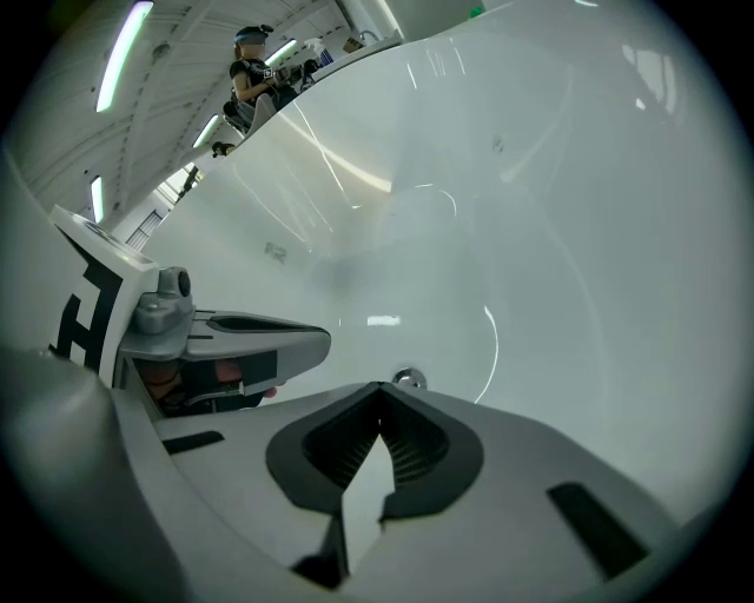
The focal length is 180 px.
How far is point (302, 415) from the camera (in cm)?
6.7
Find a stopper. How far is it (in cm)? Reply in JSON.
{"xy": [408, 378], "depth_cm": 30.5}
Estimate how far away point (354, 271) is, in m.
0.502
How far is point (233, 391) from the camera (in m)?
0.076
